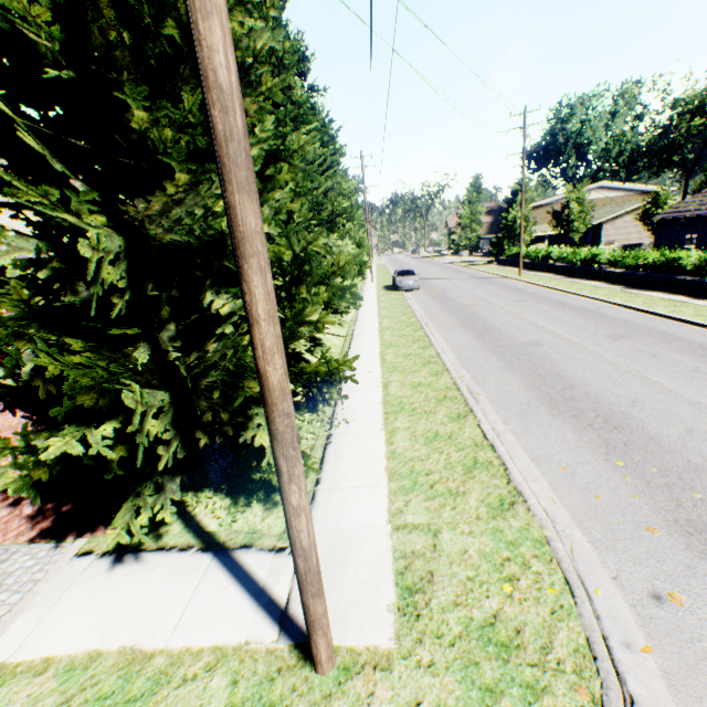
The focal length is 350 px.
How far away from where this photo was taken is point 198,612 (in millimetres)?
3916

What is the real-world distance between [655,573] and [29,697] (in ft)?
21.1

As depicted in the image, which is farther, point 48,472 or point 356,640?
point 48,472

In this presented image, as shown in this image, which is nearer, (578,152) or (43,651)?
(43,651)

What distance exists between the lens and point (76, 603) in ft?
13.7

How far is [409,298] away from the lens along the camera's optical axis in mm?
24266

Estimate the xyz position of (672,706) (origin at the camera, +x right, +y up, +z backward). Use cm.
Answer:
(255, -282, -283)

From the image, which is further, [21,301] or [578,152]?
[578,152]

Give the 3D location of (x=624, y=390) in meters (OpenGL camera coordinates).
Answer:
(6.22, -0.85, -8.10)

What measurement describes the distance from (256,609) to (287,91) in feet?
35.6

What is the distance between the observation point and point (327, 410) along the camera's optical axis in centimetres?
848

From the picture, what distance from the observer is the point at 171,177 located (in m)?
4.05

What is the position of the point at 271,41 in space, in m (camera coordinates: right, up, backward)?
(-1.10, 4.17, -4.72)

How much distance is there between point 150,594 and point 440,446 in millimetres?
4771

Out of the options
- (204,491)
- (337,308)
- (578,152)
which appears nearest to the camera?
(204,491)

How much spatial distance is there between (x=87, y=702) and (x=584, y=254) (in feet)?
100

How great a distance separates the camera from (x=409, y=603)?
3.76 metres

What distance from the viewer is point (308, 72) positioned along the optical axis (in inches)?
538

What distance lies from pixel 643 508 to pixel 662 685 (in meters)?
2.38

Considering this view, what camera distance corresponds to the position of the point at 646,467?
5.56 meters

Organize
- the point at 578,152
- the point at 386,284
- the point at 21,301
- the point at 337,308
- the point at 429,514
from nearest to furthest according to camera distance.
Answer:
the point at 21,301 → the point at 429,514 → the point at 337,308 → the point at 386,284 → the point at 578,152

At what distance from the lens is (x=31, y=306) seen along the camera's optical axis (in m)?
3.48

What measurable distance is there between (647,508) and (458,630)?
3.30m
